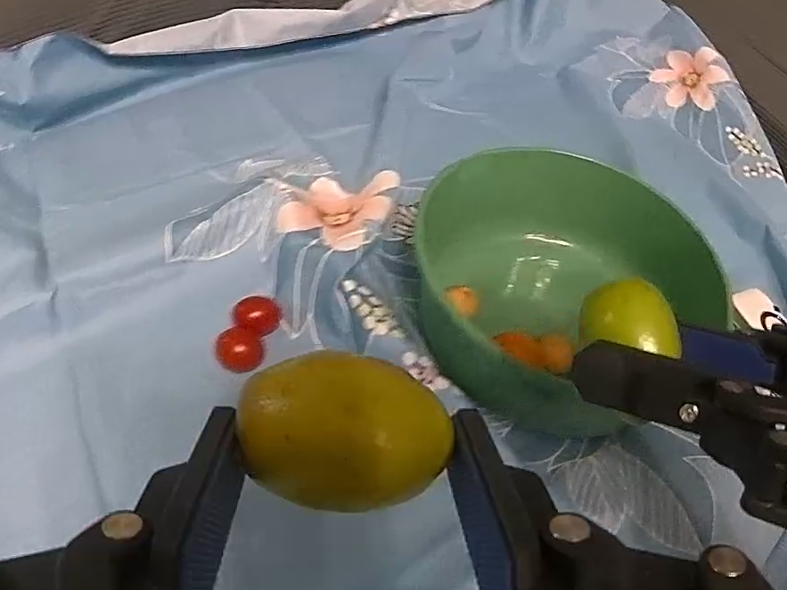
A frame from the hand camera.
- If the camera's far clipping plane were pulled steadily inward, which of the red cherry tomato near (x=259, y=315) or the yellow fruit near (x=333, y=432) would get clipped first?
- the red cherry tomato
- When rendering a z-buffer whose values increase with distance from the camera, which has the smaller value, the red cherry tomato near (x=259, y=315) or the yellow fruit near (x=333, y=432)?
- the yellow fruit
- Left or right: which direction should I push the red cherry tomato near (x=259, y=315) to close its gap with the photo's centre line?
- right
